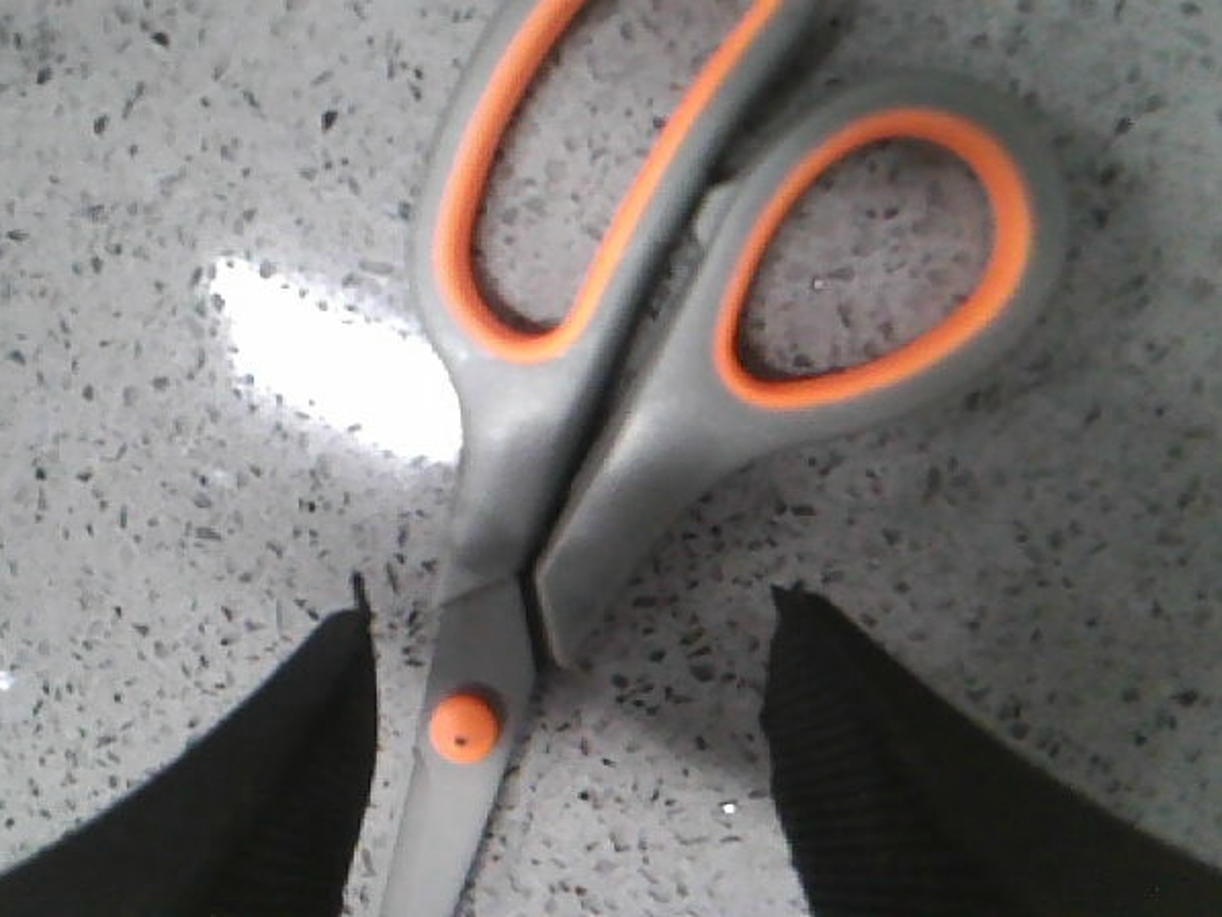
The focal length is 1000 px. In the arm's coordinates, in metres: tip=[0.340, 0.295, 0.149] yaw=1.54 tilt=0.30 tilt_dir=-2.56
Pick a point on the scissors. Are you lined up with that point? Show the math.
Scissors: pixel (512, 529)
Going straight down, the gripper lands at: (607, 623)
Gap right in the image ≈ -0.011 m
Gap up in the image ≈ 0.014 m
Image right, in the arm's axes = (cos(yaw), sin(yaw)) = (cos(1.54), sin(1.54)) = (0.031, 1.000)
Image up, in the arm's axes = (-sin(yaw), cos(yaw)) = (-1.000, 0.031)
Move = gap right * image right + gap up * image up = -0.011 * (0.031, 1.000) + 0.014 * (-1.000, 0.031) = (-0.014, -0.011) m
Target = tip + move = (0.340, 0.295) + (-0.014, -0.011) = (0.326, 0.284) m
Length of the move = sqrt((-0.014)^2 + (-0.011)^2) = 0.018 m
Lined up (within 0.02 m)? 0.018 < 0.02, so yes
